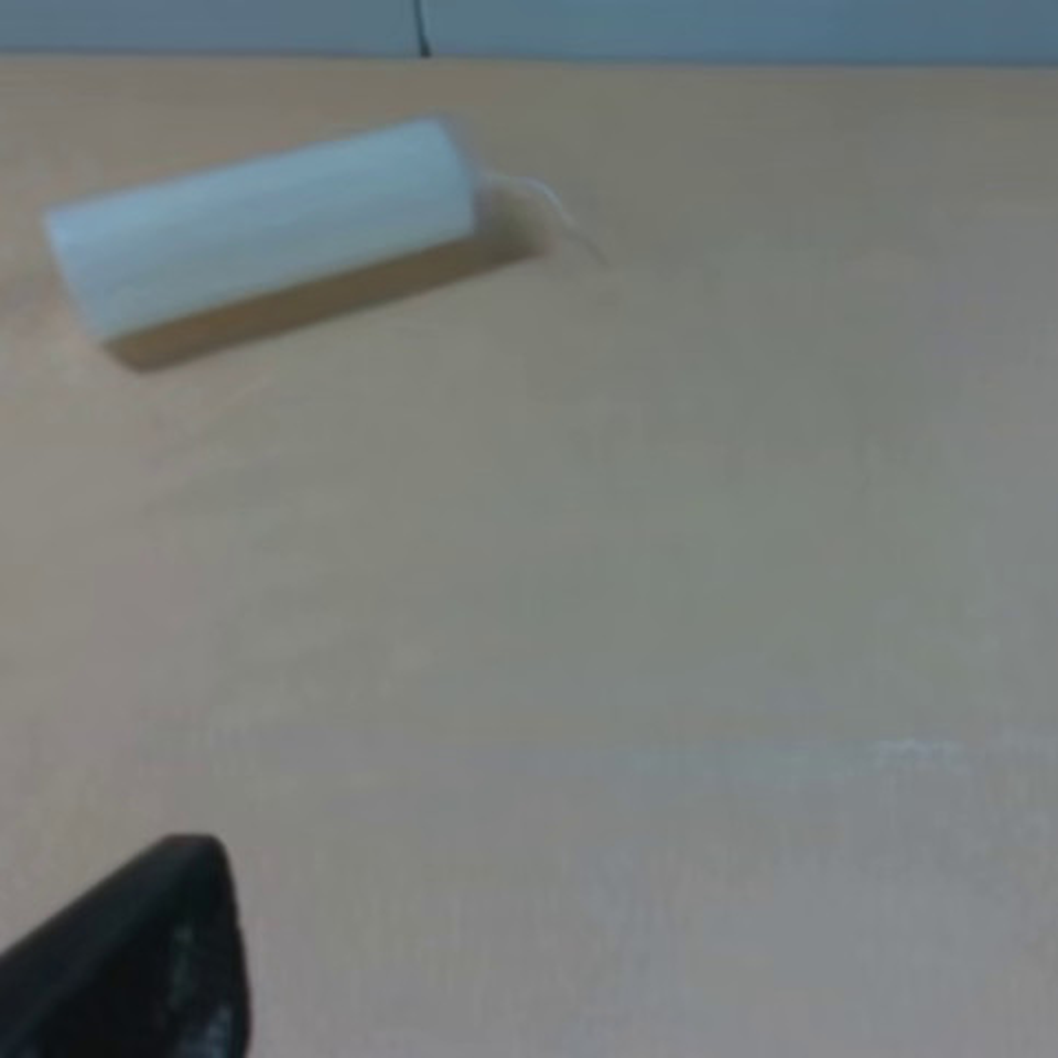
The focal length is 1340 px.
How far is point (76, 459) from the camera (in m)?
0.460
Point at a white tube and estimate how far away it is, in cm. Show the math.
Position in the image: (166, 252)
Edges: (63, 278), (472, 176)
Size in pixels = √((472 - 63)² + (278 - 176)²) = 422 px
Physical size ≈ 14.6 cm
Distance = focal length · physical size / size in pixels = 1340 · 14.6 / 422 = 46.4 cm
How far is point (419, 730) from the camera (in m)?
0.400
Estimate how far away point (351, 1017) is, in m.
0.344
